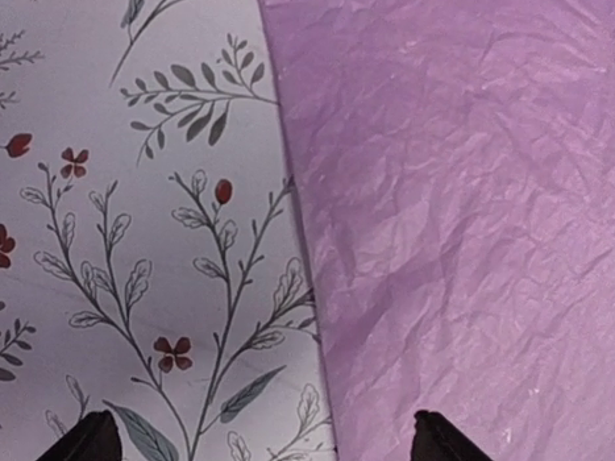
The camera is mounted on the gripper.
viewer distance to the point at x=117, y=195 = 14.3 centimetres
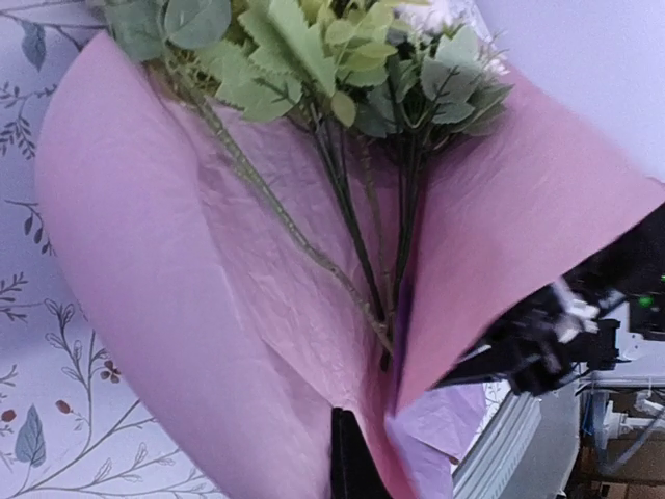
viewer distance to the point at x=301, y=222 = 23.2 centimetres
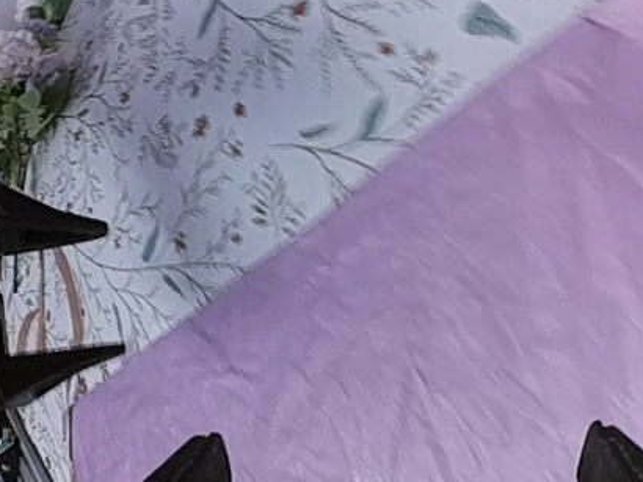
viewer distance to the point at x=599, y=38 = 19.5 centimetres
